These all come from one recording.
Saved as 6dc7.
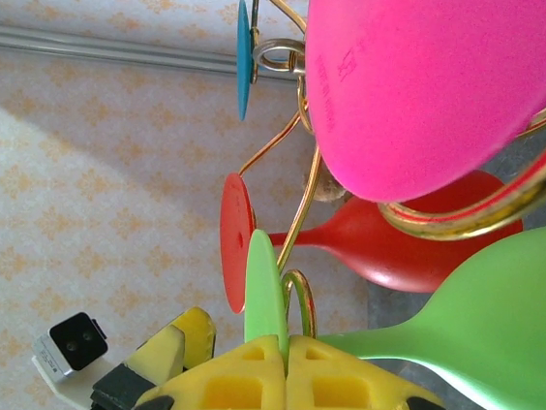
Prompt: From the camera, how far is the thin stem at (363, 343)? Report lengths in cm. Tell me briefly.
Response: That's 11.9 centimetres.

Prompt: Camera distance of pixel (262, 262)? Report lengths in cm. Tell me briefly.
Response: Depth: 11.3 centimetres.

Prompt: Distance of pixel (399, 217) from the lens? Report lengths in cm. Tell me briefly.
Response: Somewhere near 6.1 centimetres.

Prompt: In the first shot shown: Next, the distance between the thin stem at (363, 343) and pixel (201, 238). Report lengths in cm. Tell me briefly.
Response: Somewhere around 66.2 centimetres.

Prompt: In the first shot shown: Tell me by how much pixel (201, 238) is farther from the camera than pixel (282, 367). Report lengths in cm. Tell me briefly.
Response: The gap is 68.5 centimetres.

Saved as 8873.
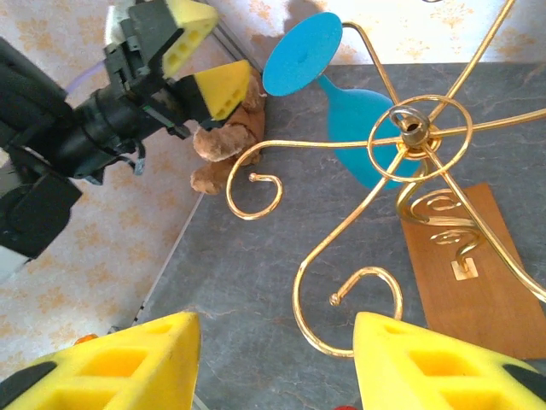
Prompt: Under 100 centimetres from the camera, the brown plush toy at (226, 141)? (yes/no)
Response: yes

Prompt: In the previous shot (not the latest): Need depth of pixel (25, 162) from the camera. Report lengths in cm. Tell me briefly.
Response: I'd estimate 69.6 centimetres.

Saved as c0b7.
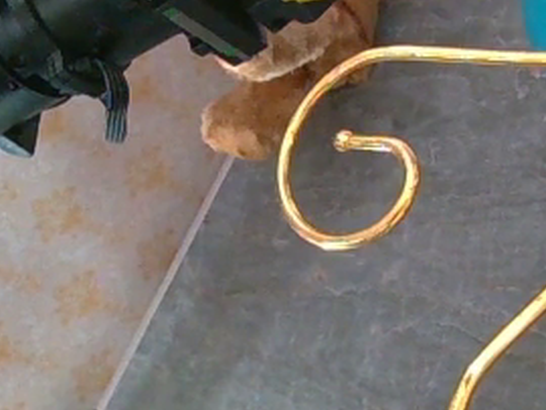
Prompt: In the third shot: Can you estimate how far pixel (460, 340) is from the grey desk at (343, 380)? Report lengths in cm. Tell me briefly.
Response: Roughly 10.4 centimetres.

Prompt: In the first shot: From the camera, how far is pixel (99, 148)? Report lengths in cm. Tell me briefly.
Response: The camera is 73.0 centimetres from pixel (99, 148).

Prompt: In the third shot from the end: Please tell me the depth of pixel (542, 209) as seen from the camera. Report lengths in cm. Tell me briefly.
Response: The camera is 38.8 centimetres from pixel (542, 209).

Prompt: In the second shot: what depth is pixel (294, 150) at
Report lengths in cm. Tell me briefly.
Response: It's roughly 68.3 centimetres from the lens.

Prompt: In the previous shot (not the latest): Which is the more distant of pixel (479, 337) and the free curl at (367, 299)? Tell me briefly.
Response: The free curl at (367, 299) lies farther out.

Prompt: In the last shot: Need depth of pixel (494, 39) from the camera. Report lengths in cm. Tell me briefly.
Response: The depth is 62.2 centimetres.

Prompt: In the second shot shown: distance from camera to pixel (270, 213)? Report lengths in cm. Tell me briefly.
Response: Roughly 65.2 centimetres from the viewpoint.

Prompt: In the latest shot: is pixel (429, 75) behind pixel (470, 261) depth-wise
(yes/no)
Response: yes

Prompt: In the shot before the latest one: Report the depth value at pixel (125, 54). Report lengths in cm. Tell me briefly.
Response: Its depth is about 25.9 centimetres.

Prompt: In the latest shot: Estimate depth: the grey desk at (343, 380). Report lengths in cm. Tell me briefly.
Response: It's 60.6 centimetres away.

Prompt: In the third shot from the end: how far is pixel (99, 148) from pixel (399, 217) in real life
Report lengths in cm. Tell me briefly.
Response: I get 76.2 centimetres.

